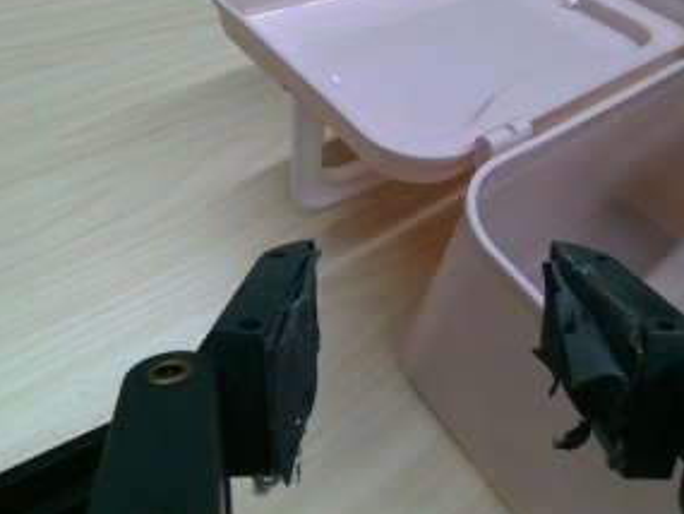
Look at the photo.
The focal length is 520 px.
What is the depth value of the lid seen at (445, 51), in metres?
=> About 0.252m from the camera.
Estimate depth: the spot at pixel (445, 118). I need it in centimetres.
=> Somewhere near 21.7cm.
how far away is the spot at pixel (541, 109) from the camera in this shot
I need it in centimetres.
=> About 19.1cm.
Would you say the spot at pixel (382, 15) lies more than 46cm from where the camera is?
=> No.
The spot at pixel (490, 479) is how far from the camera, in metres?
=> Depth: 0.225m.
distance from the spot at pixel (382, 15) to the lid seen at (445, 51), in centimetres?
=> Close to 4.1cm.
